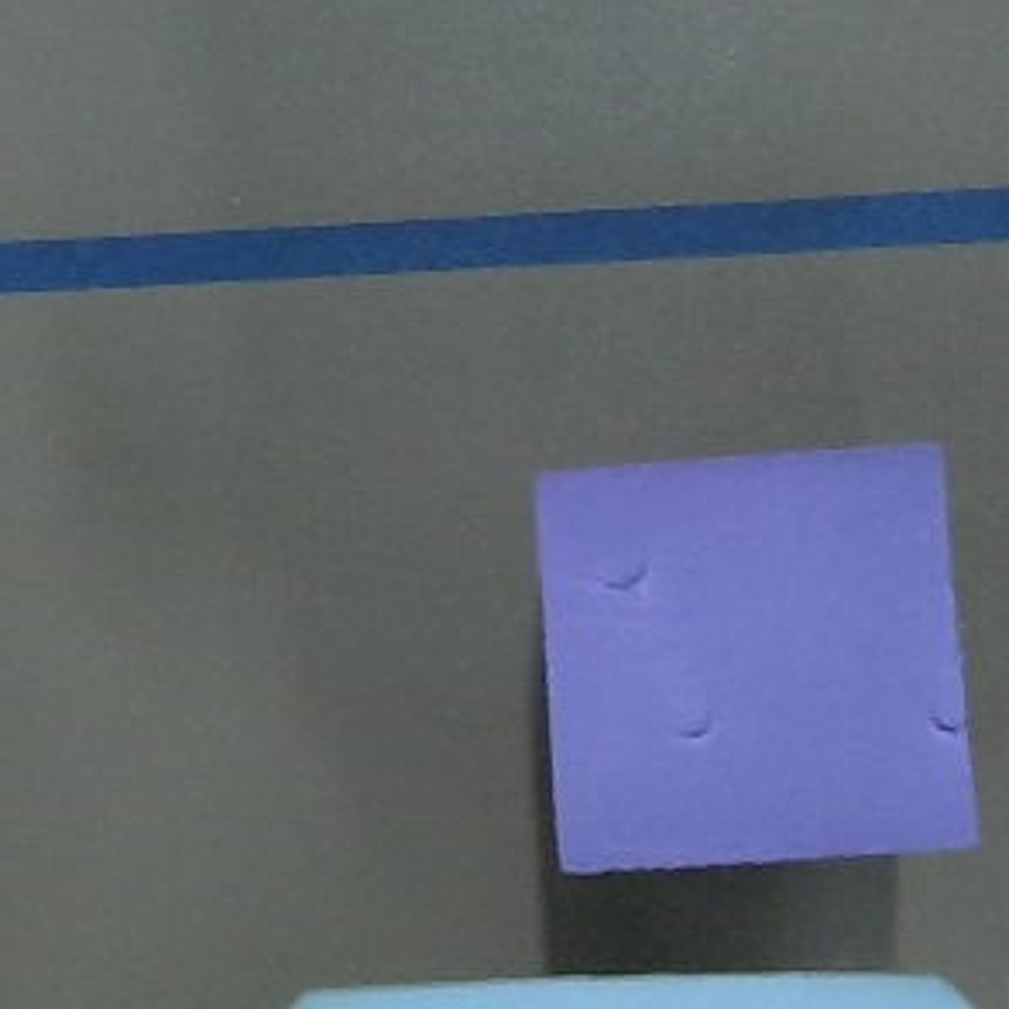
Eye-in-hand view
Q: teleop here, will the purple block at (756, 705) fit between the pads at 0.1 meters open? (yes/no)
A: Yes.
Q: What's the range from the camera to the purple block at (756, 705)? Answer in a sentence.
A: The purple block at (756, 705) appears at a camera distance of 0.236 meters.
